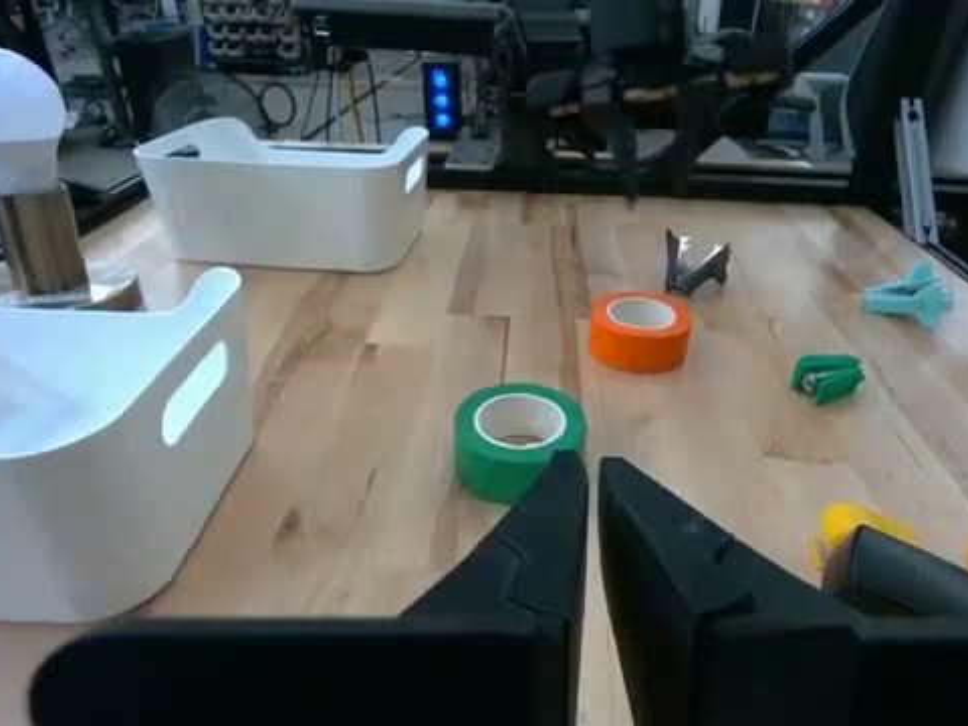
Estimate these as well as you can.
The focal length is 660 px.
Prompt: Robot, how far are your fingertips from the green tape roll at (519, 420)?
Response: 21.1 cm

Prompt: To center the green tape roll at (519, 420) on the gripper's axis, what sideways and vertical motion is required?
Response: left: 1.7 cm and down: 7.7 cm

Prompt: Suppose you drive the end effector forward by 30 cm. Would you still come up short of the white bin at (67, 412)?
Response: nope

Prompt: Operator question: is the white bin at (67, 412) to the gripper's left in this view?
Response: yep

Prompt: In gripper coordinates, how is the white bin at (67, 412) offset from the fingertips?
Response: left: 24.1 cm, down: 7.4 cm and forward: 19.7 cm

